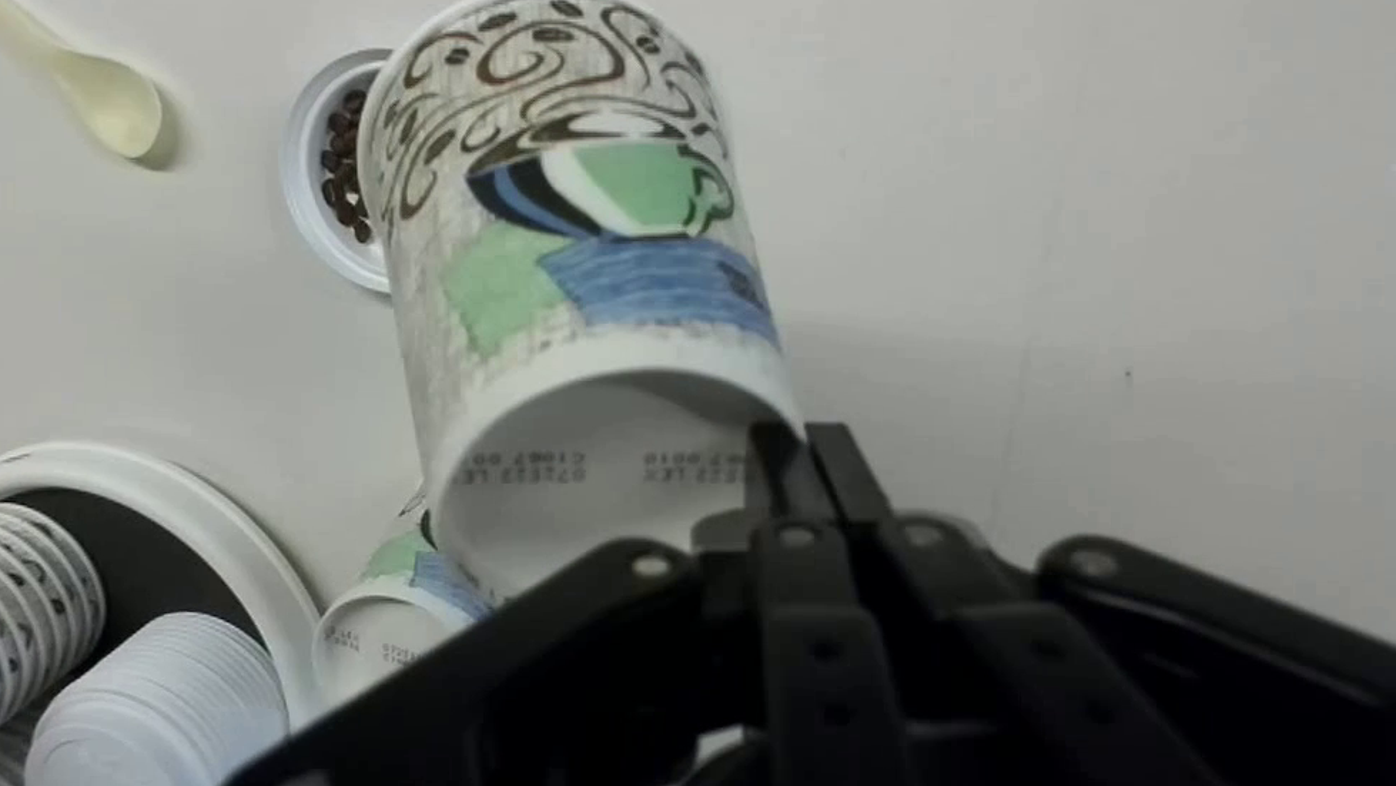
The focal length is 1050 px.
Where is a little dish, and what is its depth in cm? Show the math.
Position in the image: (307, 160)
Endpoints: (334, 271), (336, 60)
Size in pixels = √((336 − 334)² + (271 − 60)²) = 211 px
Actual size ≈ 8.2 cm
Depth = focal length × actual size / size in pixels = 1050 × 8.2 / 211 = 40.8 cm
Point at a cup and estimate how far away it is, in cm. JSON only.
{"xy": [568, 173], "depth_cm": 17.7}
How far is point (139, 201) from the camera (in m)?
0.455
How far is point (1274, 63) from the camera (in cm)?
33.8
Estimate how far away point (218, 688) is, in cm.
44.5
